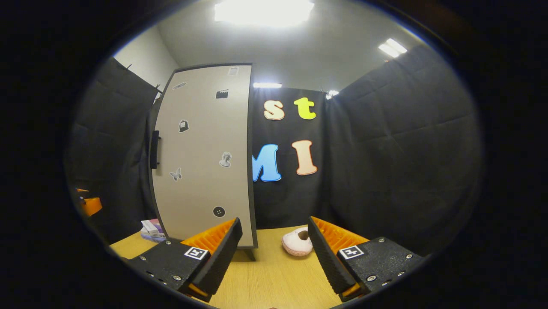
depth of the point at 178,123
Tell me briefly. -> I'd estimate 37.0 centimetres.
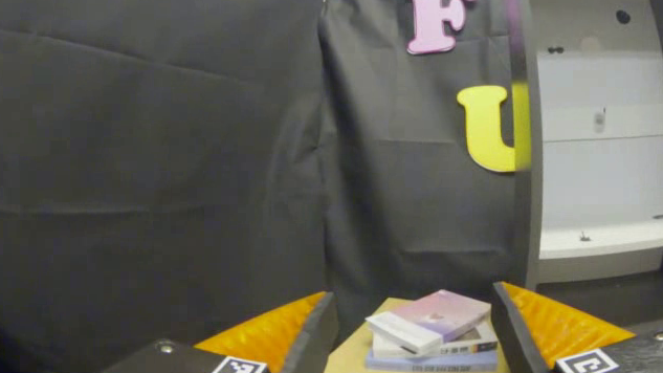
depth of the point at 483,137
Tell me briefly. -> I'd estimate 99.0 centimetres.
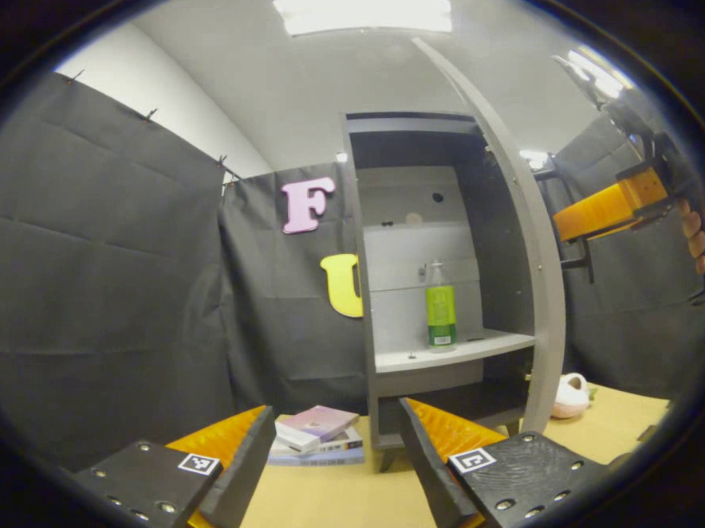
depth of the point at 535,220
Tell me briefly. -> I'd estimate 41.9 centimetres.
